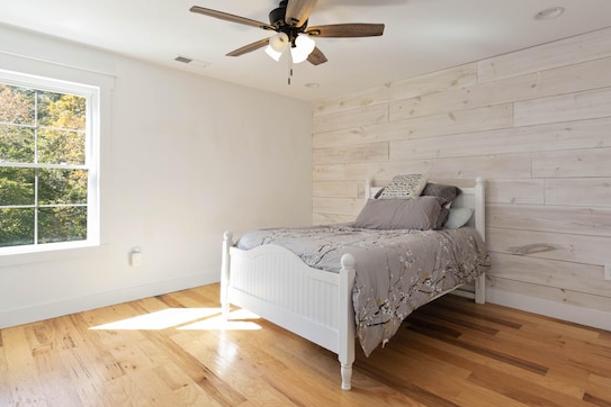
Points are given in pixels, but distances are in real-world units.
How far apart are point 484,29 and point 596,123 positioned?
42.8 inches

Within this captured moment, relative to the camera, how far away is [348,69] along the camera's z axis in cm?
340

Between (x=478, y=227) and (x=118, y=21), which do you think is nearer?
(x=118, y=21)

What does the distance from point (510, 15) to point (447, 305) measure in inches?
92.1

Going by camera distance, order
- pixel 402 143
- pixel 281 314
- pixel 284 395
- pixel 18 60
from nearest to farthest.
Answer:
pixel 284 395
pixel 281 314
pixel 18 60
pixel 402 143

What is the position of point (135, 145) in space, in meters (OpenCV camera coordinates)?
(-1.56, -0.53, 3.27)

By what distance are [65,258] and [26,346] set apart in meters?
0.77

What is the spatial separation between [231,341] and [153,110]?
2.27m

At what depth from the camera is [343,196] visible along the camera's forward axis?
437 centimetres

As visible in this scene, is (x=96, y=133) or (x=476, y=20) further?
(x=96, y=133)

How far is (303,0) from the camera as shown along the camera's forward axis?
1.80m

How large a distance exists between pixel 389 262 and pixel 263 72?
2.46 m

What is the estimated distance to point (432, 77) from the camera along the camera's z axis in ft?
11.3

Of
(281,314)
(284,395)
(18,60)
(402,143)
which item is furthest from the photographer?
(402,143)

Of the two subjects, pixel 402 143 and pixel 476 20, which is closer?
pixel 476 20

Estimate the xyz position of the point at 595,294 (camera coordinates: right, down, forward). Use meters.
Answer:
(2.19, 0.68, 2.53)

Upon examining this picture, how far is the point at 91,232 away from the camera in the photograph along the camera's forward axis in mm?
3151

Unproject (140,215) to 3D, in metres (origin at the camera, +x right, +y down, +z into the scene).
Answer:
(-1.54, 0.11, 3.33)

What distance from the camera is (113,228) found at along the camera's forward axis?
10.4 feet

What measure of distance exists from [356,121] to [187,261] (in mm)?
2485

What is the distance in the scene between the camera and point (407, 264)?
2111 mm

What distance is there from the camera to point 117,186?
318cm

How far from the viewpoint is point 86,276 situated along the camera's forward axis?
120 inches
